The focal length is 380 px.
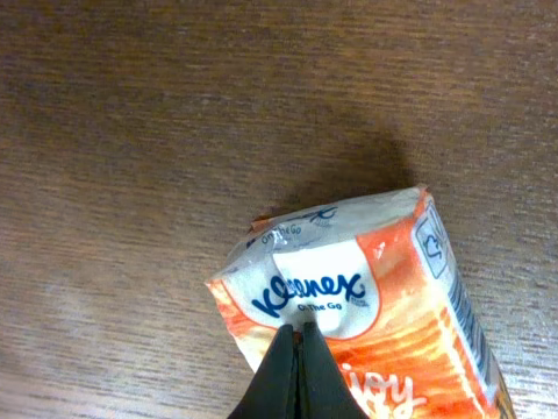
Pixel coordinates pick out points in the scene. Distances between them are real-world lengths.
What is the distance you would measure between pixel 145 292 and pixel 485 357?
0.102 m

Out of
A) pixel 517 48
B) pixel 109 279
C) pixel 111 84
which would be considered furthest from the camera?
pixel 109 279

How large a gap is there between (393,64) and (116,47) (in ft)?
0.235

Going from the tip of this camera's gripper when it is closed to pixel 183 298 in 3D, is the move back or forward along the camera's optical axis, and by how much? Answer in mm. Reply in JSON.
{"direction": "forward", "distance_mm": 29}

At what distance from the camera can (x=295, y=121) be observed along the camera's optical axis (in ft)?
0.316

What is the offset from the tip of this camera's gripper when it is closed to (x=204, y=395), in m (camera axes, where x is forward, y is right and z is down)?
(0.040, -0.032, 0.032)

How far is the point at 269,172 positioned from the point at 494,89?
5.8 centimetres

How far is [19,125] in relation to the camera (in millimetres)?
117

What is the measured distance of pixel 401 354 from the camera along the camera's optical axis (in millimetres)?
82

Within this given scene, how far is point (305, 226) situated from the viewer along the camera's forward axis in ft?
0.299

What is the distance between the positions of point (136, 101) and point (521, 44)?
0.096 meters

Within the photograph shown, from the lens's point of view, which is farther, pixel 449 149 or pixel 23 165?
pixel 23 165

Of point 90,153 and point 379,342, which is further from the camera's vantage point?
point 90,153

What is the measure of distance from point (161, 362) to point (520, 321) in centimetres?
11.6

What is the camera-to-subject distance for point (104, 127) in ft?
0.362

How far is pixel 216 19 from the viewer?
9.3 cm

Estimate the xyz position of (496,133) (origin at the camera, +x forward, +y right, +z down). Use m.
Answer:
(0.086, 0.051, -0.018)

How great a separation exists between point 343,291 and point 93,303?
0.095 metres

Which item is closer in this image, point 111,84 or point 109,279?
point 111,84

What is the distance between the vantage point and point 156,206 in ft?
0.376

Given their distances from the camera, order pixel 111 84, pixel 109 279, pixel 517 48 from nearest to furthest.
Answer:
pixel 517 48 → pixel 111 84 → pixel 109 279

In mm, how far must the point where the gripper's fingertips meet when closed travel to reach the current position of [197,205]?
48

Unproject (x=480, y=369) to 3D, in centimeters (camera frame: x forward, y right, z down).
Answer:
(8.3, 4.6, 3.6)

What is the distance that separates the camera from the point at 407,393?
0.085m

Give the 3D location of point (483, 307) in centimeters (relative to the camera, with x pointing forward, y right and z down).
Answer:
(10.0, 5.6, 2.7)

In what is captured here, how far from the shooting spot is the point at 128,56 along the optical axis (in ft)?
0.334

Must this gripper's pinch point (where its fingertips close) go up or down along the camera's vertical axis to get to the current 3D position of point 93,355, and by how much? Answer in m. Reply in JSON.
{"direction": "down", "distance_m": 0.020}
